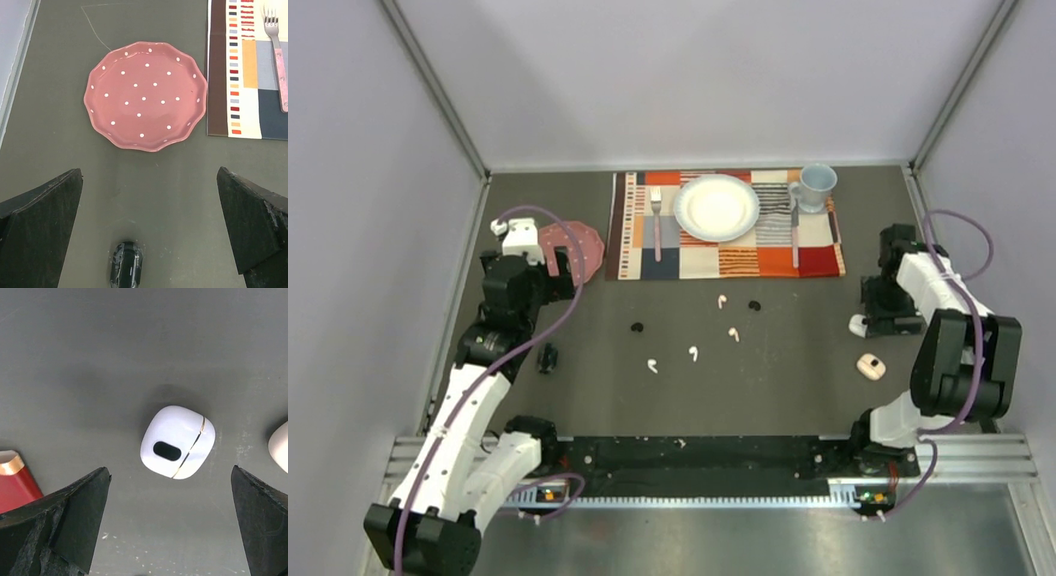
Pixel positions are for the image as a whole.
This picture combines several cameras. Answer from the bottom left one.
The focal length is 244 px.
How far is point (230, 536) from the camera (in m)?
0.247
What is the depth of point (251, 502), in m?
0.111
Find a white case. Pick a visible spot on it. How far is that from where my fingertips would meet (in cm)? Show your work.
Where the fingertips would meet: at (170, 472), depth ≈ 14.9 cm
White case: at (178, 442), depth ≈ 15.7 cm
Forward = object depth - fingertip depth = 15.7 - 14.9 = 0.8 cm
Right of the fingertips ≈ 0.5 cm
Down from the fingertips ≈ -1.8 cm
Distance = √(forward² + right² + down²) = √(0.8² + 0.5² + (-1.8)²) = 2.0 cm
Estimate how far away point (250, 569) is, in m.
0.113
